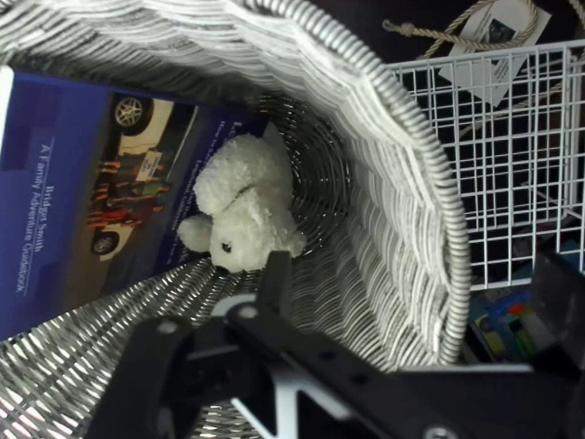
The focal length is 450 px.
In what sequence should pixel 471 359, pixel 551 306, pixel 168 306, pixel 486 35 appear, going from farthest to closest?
1. pixel 471 359
2. pixel 486 35
3. pixel 168 306
4. pixel 551 306

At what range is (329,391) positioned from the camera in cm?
8.1

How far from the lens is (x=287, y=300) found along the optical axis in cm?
14.0

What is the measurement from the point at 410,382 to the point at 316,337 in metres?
0.022

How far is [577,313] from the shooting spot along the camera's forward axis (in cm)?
12.5

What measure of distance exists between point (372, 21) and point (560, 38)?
12.80 inches

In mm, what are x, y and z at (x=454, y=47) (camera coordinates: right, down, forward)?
(286, -302, 770)

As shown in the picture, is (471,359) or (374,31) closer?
(374,31)

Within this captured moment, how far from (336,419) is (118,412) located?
4.0cm

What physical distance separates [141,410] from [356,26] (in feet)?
2.641

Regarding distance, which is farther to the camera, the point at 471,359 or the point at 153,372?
the point at 471,359

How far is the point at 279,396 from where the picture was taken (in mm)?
97

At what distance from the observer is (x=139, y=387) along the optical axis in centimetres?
9.0

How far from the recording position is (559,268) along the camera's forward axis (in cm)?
13.5

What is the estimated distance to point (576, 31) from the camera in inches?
28.97

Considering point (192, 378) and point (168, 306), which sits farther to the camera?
point (168, 306)

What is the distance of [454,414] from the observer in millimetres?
82

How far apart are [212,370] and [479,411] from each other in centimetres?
6.4

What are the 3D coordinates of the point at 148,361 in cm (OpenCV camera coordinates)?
(-3.0, 3.0, 9.8)

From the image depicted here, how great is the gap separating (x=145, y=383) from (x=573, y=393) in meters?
0.081

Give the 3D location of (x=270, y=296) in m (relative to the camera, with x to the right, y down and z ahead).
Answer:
(-0.006, 0.022, 0.128)

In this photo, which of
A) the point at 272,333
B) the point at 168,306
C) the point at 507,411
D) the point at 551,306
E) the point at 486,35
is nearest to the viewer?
the point at 507,411

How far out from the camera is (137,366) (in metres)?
0.097
